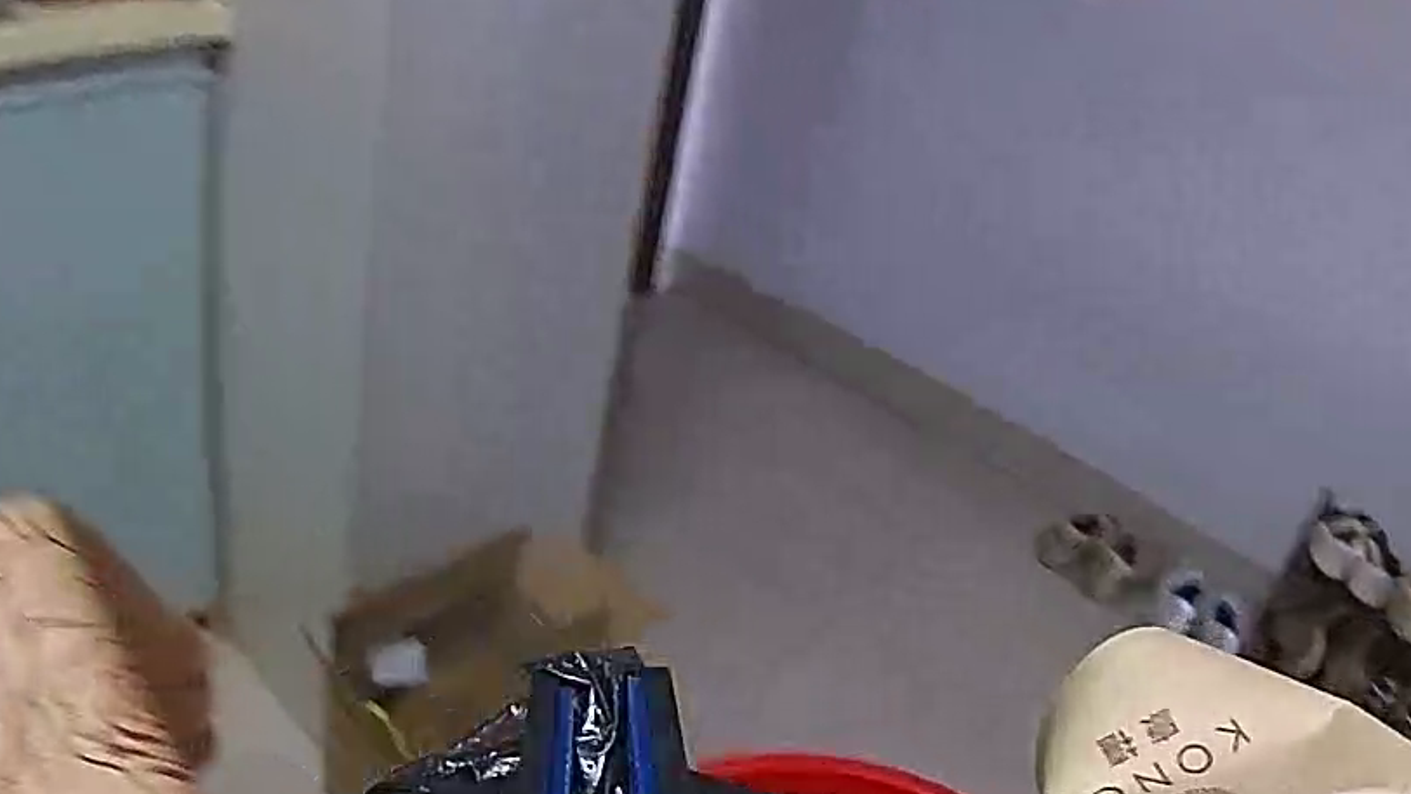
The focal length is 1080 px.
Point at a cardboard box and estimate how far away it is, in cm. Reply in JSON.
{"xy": [522, 596], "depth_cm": 112.1}
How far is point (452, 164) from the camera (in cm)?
84.6
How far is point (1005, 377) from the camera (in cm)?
195.0
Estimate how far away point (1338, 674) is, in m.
1.357
